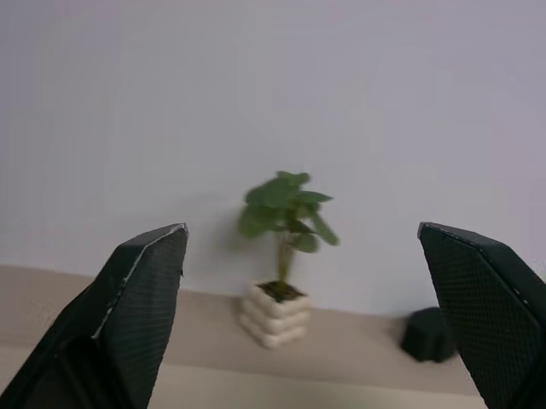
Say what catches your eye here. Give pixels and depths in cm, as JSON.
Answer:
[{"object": "small potted plant", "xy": [282, 256], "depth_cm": 56.9}]

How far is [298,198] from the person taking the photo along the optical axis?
54.5cm

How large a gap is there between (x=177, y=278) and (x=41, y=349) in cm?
4.0

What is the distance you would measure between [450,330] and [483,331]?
1.5cm

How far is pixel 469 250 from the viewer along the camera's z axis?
0.253ft

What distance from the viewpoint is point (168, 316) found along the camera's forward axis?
3.37 inches

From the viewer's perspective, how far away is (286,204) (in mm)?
509

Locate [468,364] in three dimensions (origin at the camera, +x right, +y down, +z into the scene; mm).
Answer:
(45, 37, 78)

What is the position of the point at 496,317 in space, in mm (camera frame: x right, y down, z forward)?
(45, 23, 68)

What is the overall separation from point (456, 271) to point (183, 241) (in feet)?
0.24

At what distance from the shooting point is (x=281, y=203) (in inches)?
19.87

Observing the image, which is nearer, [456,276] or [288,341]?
[456,276]

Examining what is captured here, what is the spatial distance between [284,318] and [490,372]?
1.622 feet

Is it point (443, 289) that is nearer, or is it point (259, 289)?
point (443, 289)

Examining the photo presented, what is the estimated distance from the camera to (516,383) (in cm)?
6.3

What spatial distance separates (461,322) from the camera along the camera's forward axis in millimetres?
81

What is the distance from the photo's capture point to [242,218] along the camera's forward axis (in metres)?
0.53

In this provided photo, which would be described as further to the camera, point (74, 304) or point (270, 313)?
point (270, 313)
